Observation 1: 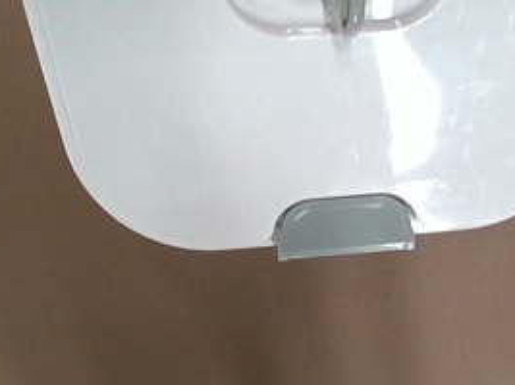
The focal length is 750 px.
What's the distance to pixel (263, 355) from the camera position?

58.1cm

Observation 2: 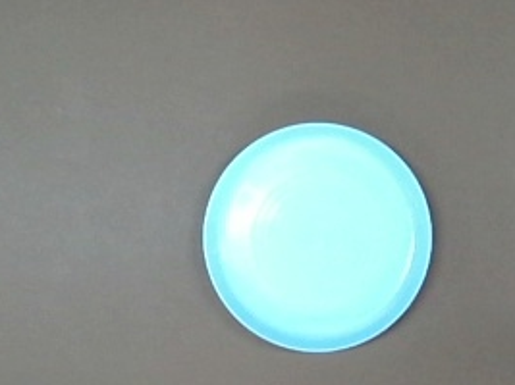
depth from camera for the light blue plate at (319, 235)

61.7cm

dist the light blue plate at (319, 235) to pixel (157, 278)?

14.2cm

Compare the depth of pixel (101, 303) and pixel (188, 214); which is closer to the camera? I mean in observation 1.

pixel (188, 214)

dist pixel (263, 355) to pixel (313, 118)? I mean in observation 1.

30.6cm

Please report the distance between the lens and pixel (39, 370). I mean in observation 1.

58.3cm

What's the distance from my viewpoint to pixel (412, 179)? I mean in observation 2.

60.3cm

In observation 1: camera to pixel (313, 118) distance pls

32.0cm

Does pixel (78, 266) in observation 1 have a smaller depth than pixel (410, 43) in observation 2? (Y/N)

Y

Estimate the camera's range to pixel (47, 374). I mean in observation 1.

58.4cm

